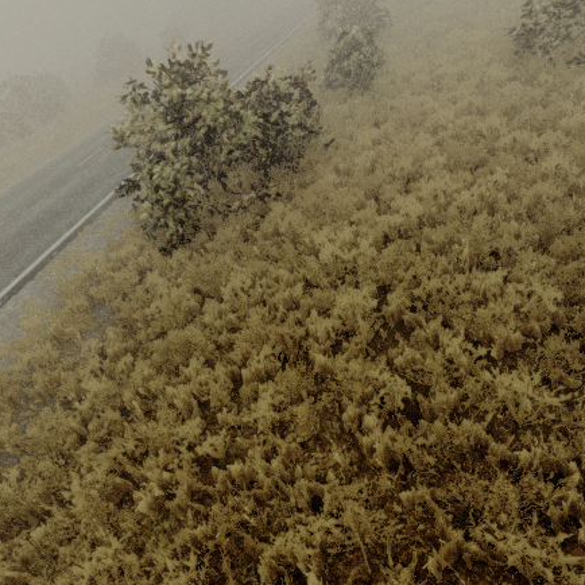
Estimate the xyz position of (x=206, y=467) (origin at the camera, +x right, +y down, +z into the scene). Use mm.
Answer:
(-1051, 2078, 5185)

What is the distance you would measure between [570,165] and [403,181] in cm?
276

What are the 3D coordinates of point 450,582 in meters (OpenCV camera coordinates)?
(1.29, 2.41, 3.87)

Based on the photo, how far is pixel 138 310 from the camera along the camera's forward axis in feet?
24.1

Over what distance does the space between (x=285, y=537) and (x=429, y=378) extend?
235cm

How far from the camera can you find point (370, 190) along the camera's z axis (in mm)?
9030

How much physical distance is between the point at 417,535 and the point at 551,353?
2663mm

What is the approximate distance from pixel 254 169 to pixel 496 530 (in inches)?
324

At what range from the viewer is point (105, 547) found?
13.9ft

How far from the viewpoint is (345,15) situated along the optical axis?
746 inches

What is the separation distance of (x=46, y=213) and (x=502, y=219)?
40.1ft

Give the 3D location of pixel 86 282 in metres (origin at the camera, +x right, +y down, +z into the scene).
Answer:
(-4.41, -0.23, 8.80)

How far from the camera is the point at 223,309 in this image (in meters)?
7.07

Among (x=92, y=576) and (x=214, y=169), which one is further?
(x=214, y=169)

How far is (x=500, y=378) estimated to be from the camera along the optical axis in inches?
185

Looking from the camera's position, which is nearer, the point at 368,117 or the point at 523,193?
the point at 523,193

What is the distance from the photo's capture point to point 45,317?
828 centimetres

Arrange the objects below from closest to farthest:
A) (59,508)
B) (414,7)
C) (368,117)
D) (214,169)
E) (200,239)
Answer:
(59,508)
(214,169)
(200,239)
(368,117)
(414,7)

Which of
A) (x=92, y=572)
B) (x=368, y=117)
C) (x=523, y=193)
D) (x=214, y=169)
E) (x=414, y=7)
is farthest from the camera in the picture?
(x=414, y=7)

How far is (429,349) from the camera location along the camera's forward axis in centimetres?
548

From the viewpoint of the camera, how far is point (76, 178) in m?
14.6

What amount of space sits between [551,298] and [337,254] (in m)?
2.96

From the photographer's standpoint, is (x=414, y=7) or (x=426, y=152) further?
(x=414, y=7)
